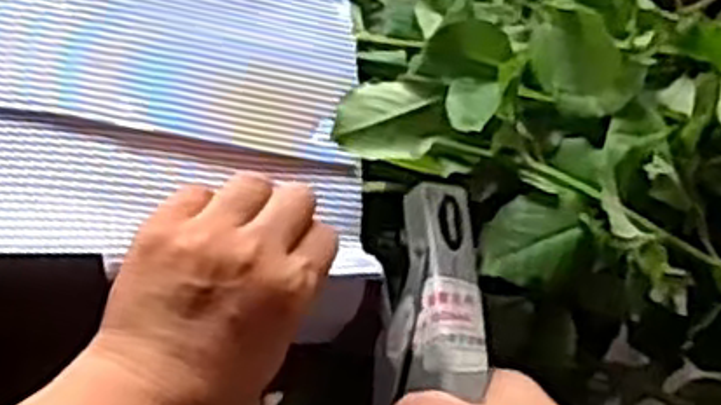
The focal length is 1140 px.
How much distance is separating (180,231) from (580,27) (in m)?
0.17

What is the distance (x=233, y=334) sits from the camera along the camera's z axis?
0.40 metres

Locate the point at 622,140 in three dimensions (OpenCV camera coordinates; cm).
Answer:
(11.2, -2.6, 52.3)

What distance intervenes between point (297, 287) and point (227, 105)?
0.349 ft

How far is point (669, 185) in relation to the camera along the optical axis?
0.51m

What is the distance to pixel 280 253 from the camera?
1.358 ft

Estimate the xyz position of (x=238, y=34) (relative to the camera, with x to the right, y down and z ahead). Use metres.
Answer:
(-0.053, -0.073, 0.494)

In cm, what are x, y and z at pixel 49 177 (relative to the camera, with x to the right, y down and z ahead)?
(-12.4, -1.1, 44.4)

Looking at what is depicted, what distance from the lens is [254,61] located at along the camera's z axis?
49.3cm

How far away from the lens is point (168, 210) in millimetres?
422

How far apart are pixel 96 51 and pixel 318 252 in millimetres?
129

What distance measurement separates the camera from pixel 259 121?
1.592ft

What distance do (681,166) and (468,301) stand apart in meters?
0.12

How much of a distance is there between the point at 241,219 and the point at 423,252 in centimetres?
9.2

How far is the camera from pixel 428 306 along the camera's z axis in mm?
468

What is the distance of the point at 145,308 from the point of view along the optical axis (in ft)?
1.31

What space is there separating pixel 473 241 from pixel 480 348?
4.7cm

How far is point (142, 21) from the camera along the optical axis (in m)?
0.48
